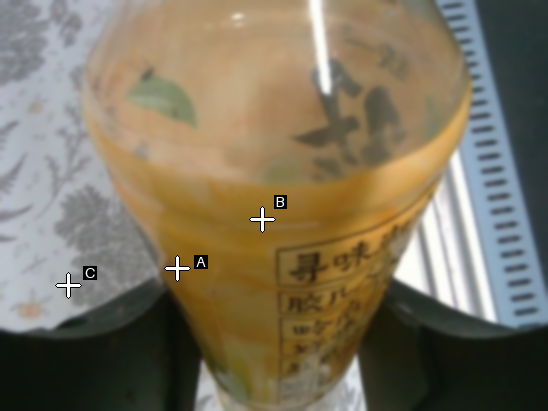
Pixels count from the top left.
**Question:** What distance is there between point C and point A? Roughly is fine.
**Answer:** 26 centimetres

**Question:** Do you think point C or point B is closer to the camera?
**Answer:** point B

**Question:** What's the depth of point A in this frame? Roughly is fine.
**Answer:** 6 centimetres

